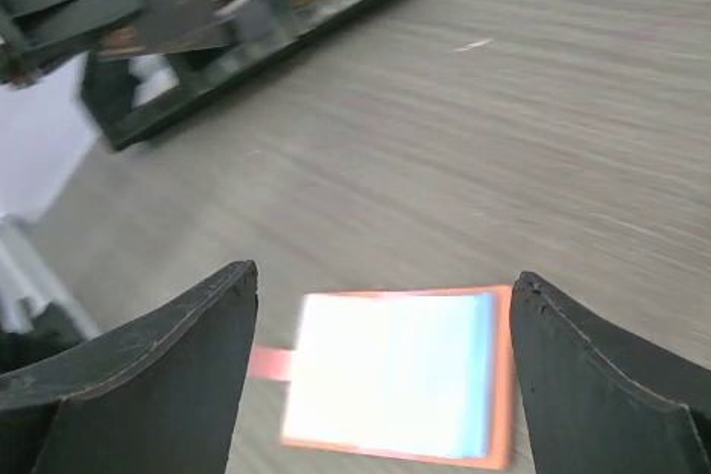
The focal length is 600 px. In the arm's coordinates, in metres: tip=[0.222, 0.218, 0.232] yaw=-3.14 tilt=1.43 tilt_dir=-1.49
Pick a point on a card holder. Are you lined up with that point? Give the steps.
Card holder: at (398, 369)
Spot straight below the gripper: (593, 427)
Gap right in the image ≈ -0.111 m
Gap up in the image ≈ 0.043 m
Image right, in the arm's axes = (cos(yaw), sin(yaw)) = (cos(-3.14), sin(-3.14)) = (-1.000, -0.002)
Image up, in the arm's axes = (-sin(yaw), cos(yaw)) = (0.002, -1.000)
Move = gap right × image right + gap up × image up = -0.111 × (-1.000, -0.002) + 0.043 × (0.002, -1.000) = (0.111, -0.043) m
Goal = tip + move = (0.222, 0.218) + (0.111, -0.043) = (0.333, 0.175) m
Distance to move = √(0.111² + (-0.043)²) = 0.119 m
Lined up (within 0.02 m)? 0.119 ≥ 0.02, so no
